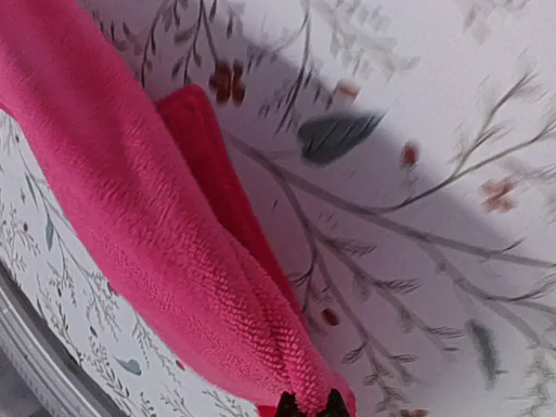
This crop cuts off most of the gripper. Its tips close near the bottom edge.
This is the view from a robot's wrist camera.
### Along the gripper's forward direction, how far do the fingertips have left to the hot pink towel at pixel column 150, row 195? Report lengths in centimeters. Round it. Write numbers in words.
five centimetres

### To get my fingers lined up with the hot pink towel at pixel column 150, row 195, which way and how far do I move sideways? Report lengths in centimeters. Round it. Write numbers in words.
left by six centimetres

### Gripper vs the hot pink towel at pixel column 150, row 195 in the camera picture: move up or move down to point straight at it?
up

